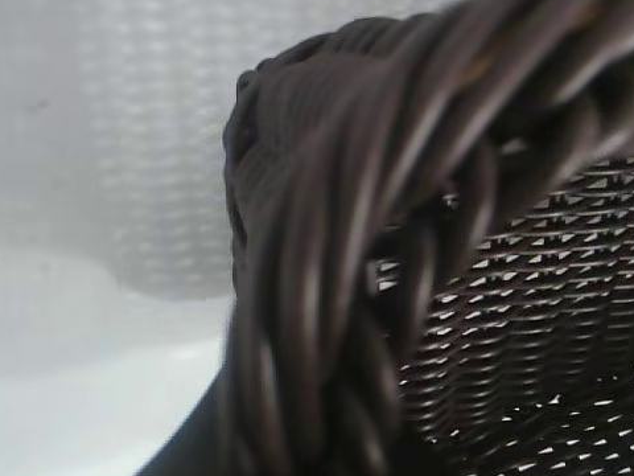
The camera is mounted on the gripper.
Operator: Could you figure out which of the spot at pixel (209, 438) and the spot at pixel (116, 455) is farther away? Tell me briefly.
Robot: My answer is the spot at pixel (116, 455).
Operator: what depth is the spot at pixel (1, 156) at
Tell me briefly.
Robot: Close to 19 centimetres.
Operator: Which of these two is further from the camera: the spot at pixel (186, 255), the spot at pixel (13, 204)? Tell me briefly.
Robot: Probably the spot at pixel (186, 255).
